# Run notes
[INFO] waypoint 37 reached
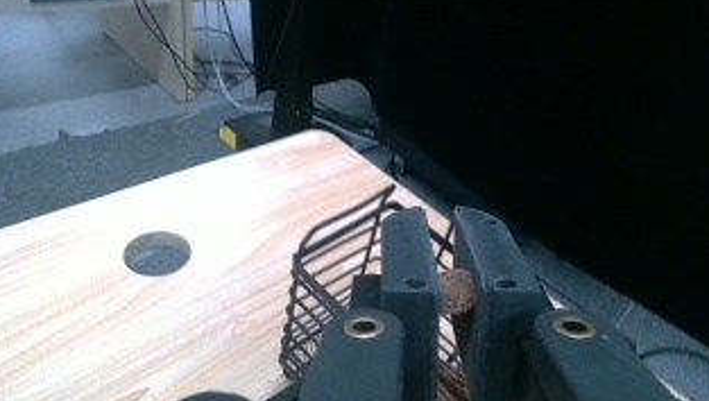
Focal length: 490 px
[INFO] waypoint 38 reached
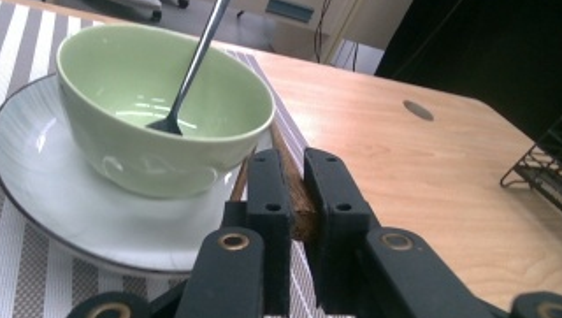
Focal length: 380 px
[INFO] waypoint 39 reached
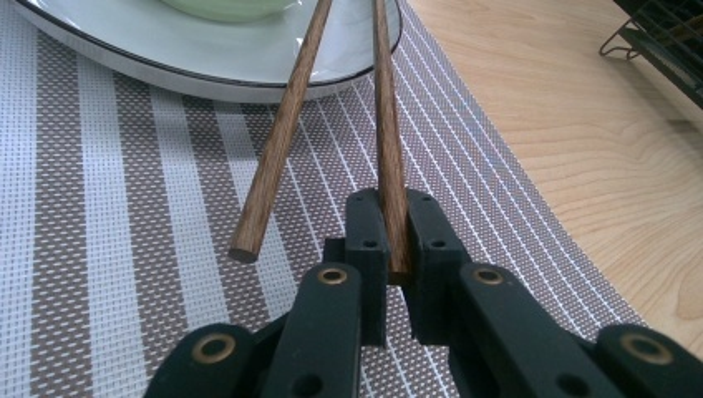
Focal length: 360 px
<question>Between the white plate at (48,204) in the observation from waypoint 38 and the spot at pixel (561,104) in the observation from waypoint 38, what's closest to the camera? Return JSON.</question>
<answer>{"result": "white plate at (48,204) in the observation from waypoint 38"}</answer>
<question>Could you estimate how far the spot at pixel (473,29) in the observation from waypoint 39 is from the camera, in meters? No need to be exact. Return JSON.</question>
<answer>{"result_m": 0.3}</answer>
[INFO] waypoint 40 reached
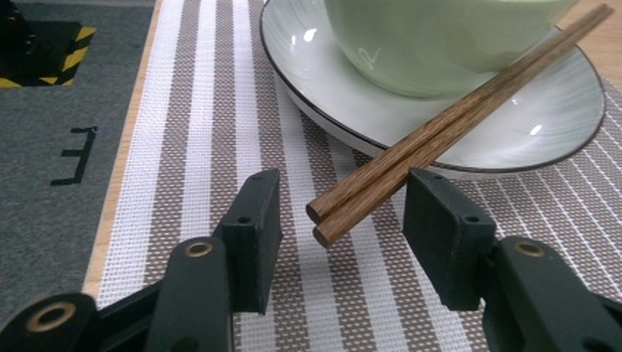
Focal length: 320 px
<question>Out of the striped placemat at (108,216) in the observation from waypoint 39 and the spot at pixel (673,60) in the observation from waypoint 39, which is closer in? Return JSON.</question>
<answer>{"result": "striped placemat at (108,216) in the observation from waypoint 39"}</answer>
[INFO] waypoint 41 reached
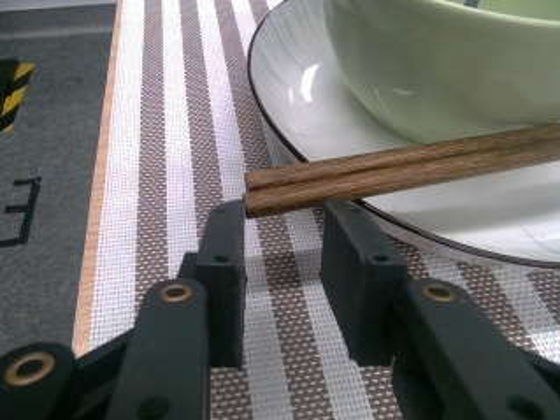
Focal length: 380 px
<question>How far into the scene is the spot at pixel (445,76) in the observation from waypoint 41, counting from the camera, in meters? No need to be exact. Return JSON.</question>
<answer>{"result_m": 0.1}</answer>
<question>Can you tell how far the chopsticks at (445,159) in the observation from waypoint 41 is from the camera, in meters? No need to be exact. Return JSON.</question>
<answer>{"result_m": 0.1}</answer>
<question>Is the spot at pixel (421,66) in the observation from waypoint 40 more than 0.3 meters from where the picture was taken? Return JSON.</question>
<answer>{"result": false}</answer>
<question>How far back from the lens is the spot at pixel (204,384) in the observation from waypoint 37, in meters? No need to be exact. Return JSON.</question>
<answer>{"result_m": 0.3}</answer>
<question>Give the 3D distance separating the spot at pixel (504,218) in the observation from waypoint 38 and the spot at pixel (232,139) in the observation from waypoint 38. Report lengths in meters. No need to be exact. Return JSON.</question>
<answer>{"result_m": 0.3}</answer>
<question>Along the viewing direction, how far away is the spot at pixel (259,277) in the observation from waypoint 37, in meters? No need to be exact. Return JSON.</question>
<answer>{"result_m": 0.4}</answer>
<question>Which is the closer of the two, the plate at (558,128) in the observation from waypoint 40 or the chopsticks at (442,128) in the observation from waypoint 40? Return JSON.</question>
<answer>{"result": "chopsticks"}</answer>
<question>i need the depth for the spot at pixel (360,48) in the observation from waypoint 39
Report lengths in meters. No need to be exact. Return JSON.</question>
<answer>{"result_m": 0.2}</answer>
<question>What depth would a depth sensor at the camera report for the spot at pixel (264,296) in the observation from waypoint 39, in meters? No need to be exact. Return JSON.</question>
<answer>{"result_m": 0.1}</answer>
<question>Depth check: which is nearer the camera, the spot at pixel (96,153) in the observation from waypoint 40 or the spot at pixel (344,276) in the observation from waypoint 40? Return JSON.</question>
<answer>{"result": "spot at pixel (344,276) in the observation from waypoint 40"}</answer>
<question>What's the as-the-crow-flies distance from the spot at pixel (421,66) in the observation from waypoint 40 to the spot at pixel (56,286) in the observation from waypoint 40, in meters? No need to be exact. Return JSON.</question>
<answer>{"result_m": 0.8}</answer>
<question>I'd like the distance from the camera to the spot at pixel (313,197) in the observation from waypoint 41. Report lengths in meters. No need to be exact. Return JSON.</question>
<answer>{"result_m": 0.1}</answer>
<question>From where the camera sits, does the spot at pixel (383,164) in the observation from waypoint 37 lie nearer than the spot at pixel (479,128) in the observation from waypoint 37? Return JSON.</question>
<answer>{"result": false}</answer>
